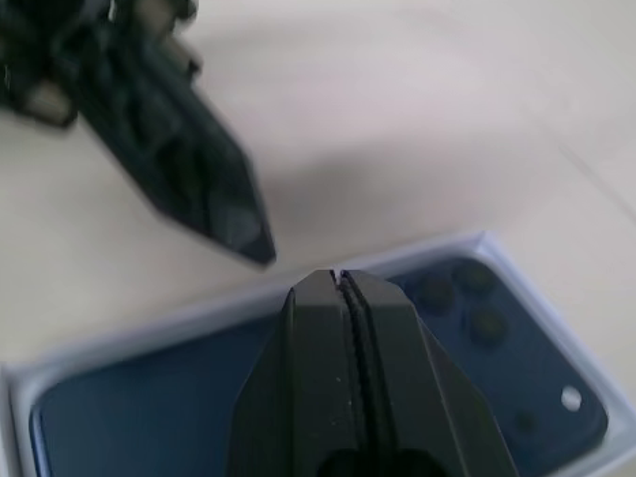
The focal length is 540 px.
Prompt: Would you say pixel [33, 395] is behind pixel [544, 378], depth-wise, from the camera's view?
Response: No.

Prompt: Estimate the camera's range to pixel [68, 7].
Response: 13.9 centimeters.

Prompt: Quick one: how much further out is pixel [12, 3] than pixel [386, 414]?
Response: 7.3 centimeters.

Prompt: Determine the distance from pixel [544, 378] to pixel [33, 395].
Response: 15.5 centimeters.

Prompt: Of pixel [598, 458] and pixel [353, 391], which one is farther from the camera?
Response: Pixel [598, 458].

Prompt: how far away is pixel [68, 7] from pixel [12, 3]
Response: 1.3 centimeters.

